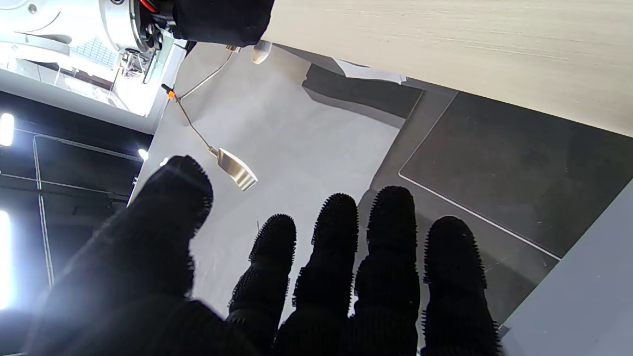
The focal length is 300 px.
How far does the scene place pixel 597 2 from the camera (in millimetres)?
193

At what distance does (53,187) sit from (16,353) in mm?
2590

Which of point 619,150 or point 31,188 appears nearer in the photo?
point 619,150

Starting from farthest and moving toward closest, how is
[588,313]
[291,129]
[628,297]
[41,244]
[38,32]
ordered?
[41,244] → [291,129] → [38,32] → [588,313] → [628,297]

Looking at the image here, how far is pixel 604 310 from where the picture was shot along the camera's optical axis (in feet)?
0.640

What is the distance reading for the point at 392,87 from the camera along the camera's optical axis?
64.3cm

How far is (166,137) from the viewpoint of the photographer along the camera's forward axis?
98.9 centimetres

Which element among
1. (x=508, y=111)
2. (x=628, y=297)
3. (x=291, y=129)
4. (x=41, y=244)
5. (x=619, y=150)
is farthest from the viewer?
(x=41, y=244)

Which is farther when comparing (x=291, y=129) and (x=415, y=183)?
(x=291, y=129)

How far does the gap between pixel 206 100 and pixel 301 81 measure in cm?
32.0

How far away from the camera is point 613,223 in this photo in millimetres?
253

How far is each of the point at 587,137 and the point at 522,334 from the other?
301mm

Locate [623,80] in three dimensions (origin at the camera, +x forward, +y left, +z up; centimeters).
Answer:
(25.1, -24.3, 7.7)

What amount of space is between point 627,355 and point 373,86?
598mm

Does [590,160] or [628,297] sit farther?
[590,160]

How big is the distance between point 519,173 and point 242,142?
0.695m

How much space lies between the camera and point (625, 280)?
19.6 cm

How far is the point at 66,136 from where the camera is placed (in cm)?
480.1

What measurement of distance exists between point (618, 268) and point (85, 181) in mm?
5643

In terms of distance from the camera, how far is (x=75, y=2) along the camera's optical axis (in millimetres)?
240

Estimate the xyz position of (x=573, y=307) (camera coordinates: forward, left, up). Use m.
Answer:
(0.223, -0.186, -0.095)

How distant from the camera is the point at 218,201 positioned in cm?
89.3

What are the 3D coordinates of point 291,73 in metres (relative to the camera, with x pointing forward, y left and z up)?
(0.851, 0.074, 0.297)
